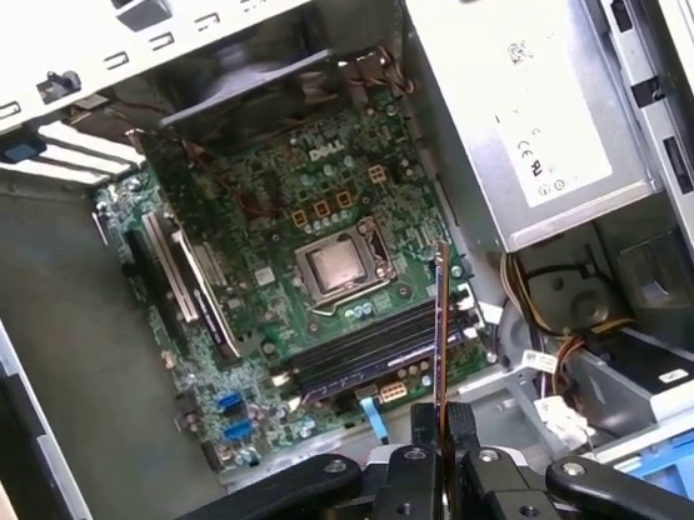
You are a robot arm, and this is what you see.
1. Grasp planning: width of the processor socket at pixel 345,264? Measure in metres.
0.066 m
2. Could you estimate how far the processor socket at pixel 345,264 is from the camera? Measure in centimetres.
37.6 cm
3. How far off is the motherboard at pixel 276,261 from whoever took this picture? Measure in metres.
0.381 m
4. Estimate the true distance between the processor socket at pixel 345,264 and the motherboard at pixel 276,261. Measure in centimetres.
5.4 cm
